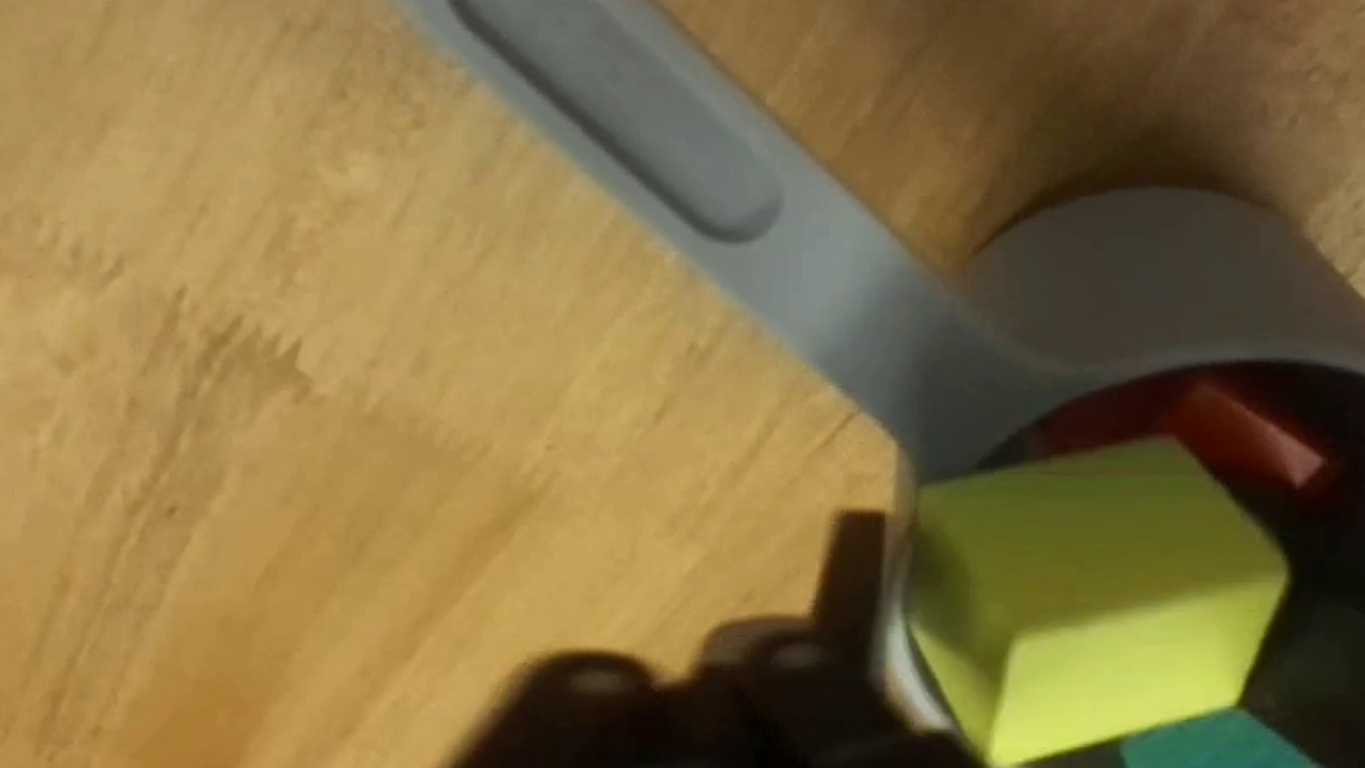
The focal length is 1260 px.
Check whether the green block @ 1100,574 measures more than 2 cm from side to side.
Yes.

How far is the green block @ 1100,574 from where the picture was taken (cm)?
14.7 cm.

